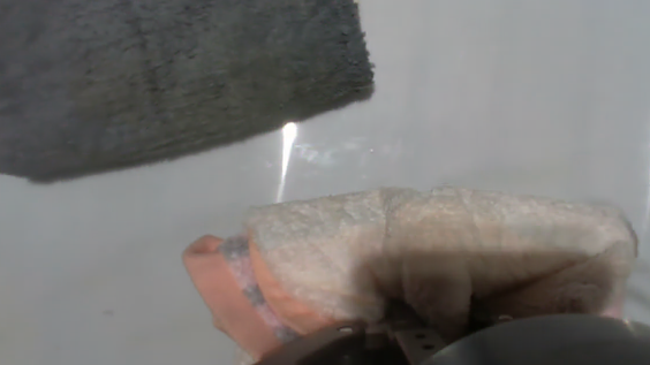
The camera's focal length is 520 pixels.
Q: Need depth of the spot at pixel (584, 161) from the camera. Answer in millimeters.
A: 280 mm.
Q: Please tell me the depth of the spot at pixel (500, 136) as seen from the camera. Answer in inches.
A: About 11.1 in.
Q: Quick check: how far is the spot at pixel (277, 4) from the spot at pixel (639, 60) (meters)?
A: approx 0.196 m
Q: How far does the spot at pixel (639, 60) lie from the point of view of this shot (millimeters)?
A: About 279 mm from the camera.
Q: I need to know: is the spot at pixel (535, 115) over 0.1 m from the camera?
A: Yep
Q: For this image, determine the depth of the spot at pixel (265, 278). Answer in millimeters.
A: Its depth is about 159 mm.
